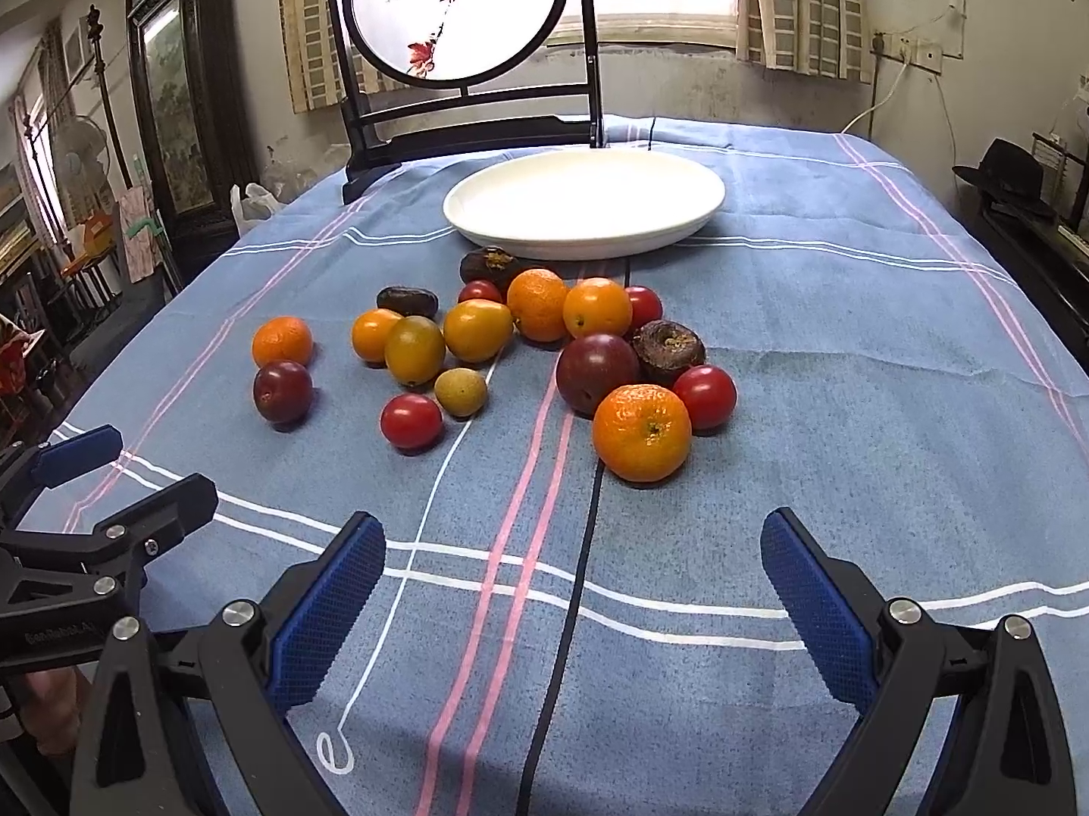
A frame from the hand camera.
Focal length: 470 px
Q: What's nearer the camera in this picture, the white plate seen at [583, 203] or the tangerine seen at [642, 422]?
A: tangerine
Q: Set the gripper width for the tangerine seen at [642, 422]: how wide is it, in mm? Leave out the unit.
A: 42
